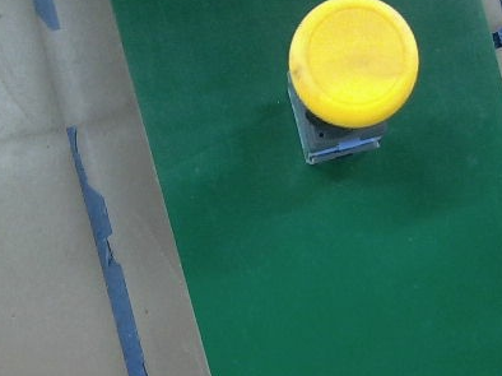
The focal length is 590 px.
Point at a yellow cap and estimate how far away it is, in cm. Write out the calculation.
Location: (352, 52)
Endpoints: (289, 61), (417, 61)
Apparent size = 417 − 289 = 128 px
Real size ≈ 4.1 cm
Distance = focal length × real size / apparent size = 590 × 4.1 / 128 = 18.9 cm
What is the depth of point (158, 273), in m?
0.317
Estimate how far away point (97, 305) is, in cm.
31.7
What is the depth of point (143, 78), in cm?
24.3
